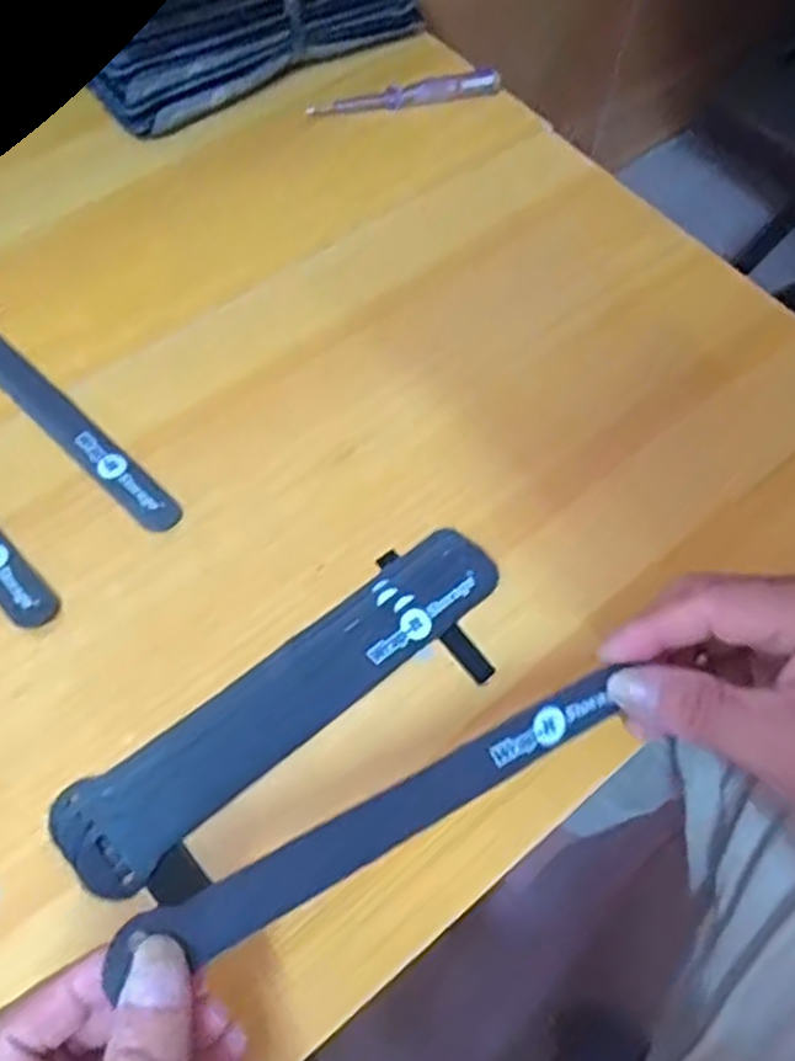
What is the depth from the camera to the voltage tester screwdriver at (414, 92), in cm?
52.5
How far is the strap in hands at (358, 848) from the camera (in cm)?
27.6
